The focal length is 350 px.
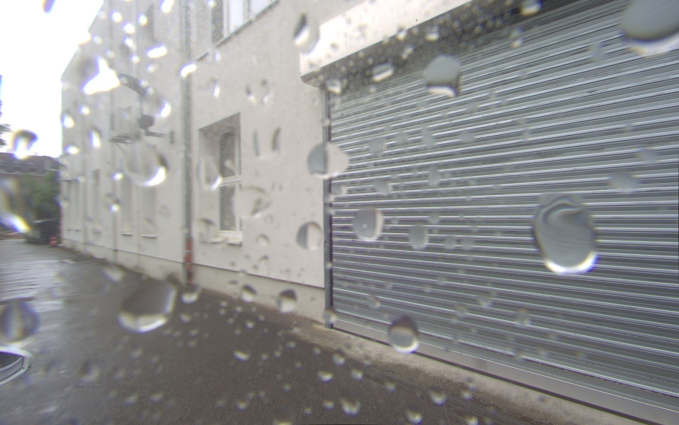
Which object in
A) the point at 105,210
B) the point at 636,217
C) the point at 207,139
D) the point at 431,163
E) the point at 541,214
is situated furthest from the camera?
the point at 105,210

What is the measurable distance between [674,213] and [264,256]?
4978 millimetres

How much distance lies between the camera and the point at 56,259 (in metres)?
12.7

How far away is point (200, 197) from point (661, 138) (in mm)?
7340

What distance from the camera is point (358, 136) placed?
4220mm

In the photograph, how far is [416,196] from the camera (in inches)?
149

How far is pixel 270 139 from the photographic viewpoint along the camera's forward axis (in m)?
5.65

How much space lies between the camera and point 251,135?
19.8 ft

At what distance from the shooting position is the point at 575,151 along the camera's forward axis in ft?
9.18

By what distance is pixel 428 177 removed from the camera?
3.66 metres

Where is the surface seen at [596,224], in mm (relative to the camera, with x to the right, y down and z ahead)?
(1997, 41, 2705)

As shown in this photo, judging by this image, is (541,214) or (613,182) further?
(541,214)

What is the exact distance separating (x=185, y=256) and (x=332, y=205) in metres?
4.48

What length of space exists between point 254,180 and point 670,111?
522 cm

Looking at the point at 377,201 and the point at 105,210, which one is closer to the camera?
the point at 377,201

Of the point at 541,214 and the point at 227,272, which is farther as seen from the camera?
the point at 227,272

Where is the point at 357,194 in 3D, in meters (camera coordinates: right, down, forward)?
(0.22, -0.29, 4.34)

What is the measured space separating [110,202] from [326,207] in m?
10.4

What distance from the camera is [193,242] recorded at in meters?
7.75

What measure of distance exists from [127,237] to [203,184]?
4964mm

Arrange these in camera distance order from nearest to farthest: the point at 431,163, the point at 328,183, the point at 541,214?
the point at 541,214 → the point at 431,163 → the point at 328,183

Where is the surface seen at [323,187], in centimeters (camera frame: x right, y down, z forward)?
(-23, -41, 478)

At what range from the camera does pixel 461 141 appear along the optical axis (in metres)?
3.42
